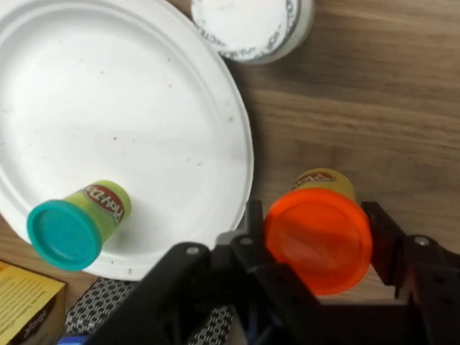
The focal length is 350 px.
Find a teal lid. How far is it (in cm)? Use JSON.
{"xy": [79, 225], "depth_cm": 22.0}
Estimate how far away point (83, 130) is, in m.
0.255
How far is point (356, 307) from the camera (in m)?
0.095
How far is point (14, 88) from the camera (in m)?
0.250
